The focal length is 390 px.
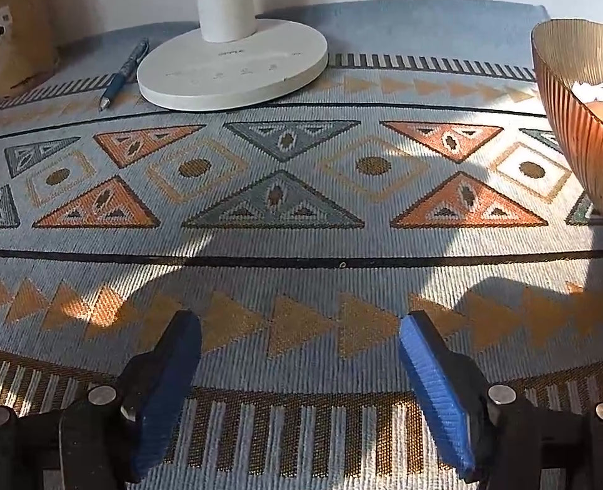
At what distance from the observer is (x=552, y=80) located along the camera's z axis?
13.7cm

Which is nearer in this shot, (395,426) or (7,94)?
(395,426)

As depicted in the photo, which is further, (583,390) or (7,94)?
(7,94)

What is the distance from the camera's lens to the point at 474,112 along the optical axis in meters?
0.239

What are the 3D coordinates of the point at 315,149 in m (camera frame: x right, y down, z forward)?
(0.008, -0.054, 0.216)

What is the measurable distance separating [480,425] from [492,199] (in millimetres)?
147

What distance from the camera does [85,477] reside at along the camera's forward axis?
0.050 metres

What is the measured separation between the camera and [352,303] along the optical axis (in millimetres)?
153

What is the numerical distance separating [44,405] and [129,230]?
0.097 metres

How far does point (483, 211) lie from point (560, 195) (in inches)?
2.27

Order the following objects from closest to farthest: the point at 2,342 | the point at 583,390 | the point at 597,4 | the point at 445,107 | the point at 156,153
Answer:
the point at 583,390 < the point at 2,342 < the point at 156,153 < the point at 445,107 < the point at 597,4

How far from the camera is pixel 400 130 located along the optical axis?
226 mm

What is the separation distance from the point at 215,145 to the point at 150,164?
42 millimetres

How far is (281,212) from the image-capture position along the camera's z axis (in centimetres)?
18.6

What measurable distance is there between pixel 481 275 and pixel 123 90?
301 mm

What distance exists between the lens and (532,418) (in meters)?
0.066

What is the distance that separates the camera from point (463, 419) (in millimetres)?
71

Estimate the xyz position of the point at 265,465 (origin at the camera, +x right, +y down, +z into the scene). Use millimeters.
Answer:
(-12, 74, 114)

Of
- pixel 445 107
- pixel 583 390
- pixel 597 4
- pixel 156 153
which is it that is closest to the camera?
pixel 583 390

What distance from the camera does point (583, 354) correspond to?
0.416 feet

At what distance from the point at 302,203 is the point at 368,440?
0.377 ft

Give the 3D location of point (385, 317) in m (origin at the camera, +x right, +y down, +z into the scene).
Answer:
(0.033, 0.029, 0.148)

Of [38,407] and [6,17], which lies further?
[6,17]
